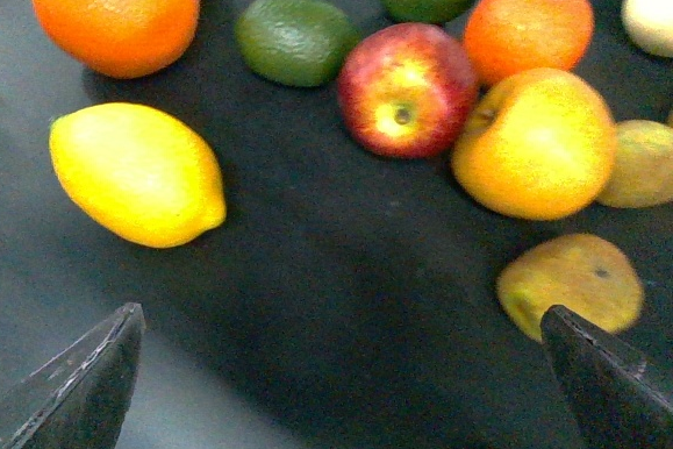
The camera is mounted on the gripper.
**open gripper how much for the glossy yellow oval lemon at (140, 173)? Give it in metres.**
0.070 m

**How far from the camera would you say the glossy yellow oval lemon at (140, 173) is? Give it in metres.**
0.204 m

